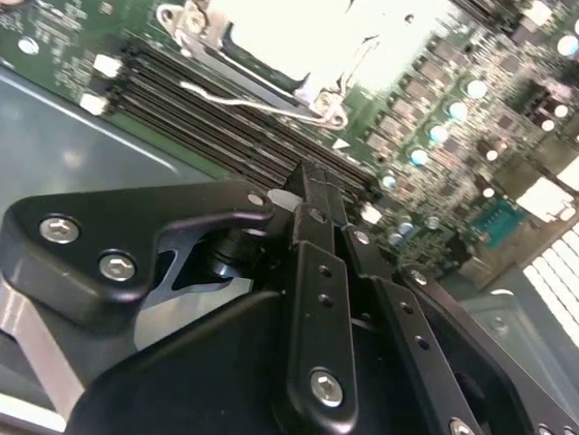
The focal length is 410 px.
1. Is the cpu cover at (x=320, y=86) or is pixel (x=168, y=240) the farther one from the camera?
The cpu cover at (x=320, y=86).
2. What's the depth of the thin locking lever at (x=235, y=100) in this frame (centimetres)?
20.1 centimetres.
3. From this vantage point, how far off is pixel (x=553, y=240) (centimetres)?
20.2 centimetres.
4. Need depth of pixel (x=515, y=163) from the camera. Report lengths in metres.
0.212 metres.
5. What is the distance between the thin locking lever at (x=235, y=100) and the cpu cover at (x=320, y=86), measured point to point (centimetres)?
4.2 centimetres.
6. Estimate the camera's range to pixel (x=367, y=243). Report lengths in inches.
4.9 inches.
